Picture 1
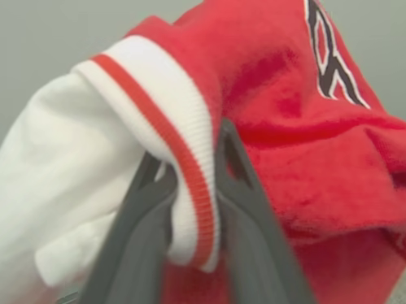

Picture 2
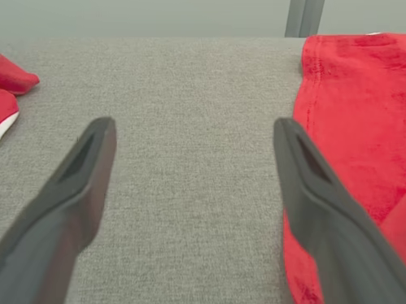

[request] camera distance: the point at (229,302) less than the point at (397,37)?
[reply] Yes.
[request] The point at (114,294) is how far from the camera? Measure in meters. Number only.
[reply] 0.21
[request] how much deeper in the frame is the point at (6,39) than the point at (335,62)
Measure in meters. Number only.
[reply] 0.09
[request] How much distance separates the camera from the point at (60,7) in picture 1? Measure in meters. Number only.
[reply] 0.45
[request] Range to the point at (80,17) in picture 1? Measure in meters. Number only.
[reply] 0.47
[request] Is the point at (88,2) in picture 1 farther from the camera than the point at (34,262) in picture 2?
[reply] Yes.
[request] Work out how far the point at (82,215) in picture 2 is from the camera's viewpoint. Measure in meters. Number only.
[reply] 0.08
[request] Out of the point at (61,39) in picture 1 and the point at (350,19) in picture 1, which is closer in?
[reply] point at (61,39) in picture 1
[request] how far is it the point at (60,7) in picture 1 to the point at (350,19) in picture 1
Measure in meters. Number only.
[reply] 0.45
